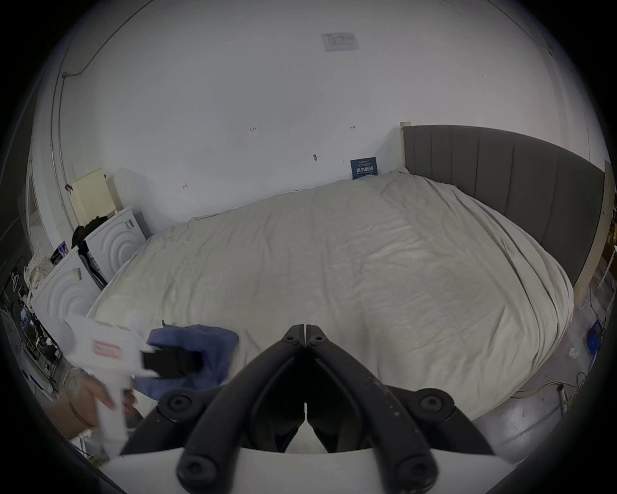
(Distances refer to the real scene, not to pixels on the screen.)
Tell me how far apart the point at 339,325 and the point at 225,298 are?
28.0cm

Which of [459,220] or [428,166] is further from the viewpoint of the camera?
[428,166]

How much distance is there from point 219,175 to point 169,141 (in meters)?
0.51

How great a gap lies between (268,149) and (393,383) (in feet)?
4.05

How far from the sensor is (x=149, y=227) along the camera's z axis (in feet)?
4.19

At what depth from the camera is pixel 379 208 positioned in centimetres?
61.5

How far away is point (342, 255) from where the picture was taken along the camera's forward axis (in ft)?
1.49

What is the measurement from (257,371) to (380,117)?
1.33 meters

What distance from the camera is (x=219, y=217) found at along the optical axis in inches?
40.00

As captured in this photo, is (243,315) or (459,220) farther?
(459,220)

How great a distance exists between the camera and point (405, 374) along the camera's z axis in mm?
199

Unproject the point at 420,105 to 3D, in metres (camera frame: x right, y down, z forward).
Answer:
(0.769, -0.973, 0.844)

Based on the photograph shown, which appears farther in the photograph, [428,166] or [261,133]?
[261,133]

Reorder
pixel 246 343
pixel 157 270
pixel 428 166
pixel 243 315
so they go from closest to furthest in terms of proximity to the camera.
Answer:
pixel 246 343, pixel 243 315, pixel 157 270, pixel 428 166

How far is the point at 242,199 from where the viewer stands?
1.21m

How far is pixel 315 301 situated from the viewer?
1.170 feet

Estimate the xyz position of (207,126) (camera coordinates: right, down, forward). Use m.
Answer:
(-0.674, -0.805, 0.915)

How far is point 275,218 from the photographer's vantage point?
0.76m

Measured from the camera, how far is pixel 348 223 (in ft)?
1.90

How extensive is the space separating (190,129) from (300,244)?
118.6cm

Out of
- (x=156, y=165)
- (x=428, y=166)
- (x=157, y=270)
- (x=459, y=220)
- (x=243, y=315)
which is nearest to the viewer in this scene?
(x=243, y=315)

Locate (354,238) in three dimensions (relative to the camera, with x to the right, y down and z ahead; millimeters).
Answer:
(130, -25, 499)

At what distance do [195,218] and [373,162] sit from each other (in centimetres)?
128.8
